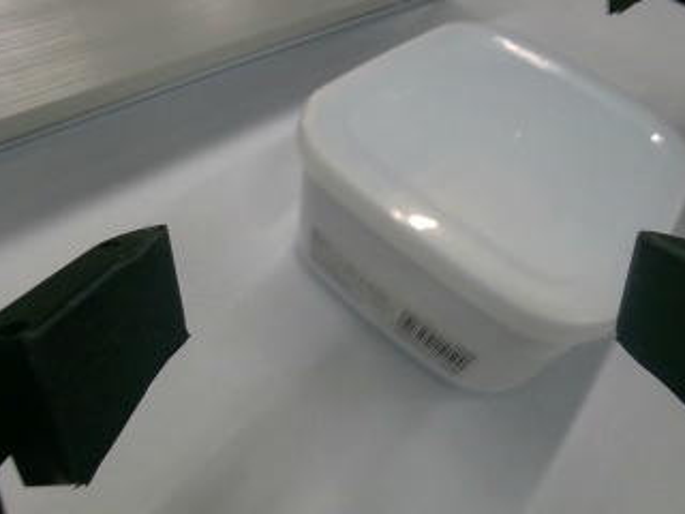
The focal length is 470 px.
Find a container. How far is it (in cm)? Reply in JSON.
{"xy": [493, 202], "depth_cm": 13.7}
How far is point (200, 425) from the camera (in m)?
0.144
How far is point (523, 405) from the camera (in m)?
0.169
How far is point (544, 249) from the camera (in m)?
0.129
